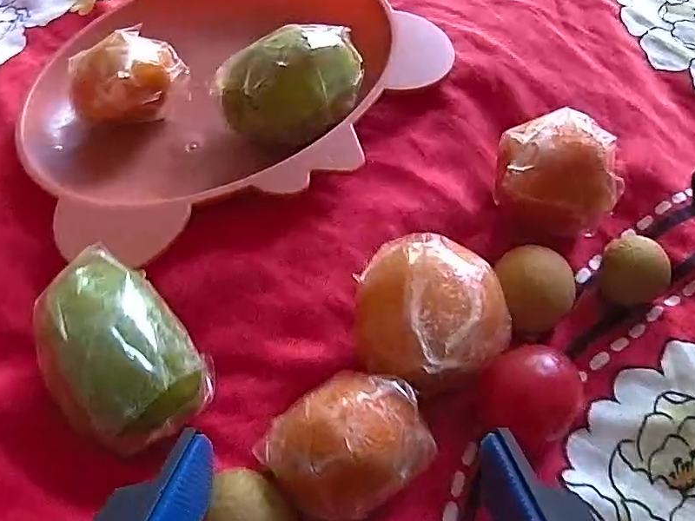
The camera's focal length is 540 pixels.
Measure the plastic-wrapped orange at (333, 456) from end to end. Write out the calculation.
Physical span ≈ 3.8 cm
Edge pixels: (283, 493), (416, 398)
Span in the image = √((416 - 283)² + (493 - 398)²) = 163 px
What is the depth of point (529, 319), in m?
0.14
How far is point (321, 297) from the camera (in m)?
0.15
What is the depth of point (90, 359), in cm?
11.6
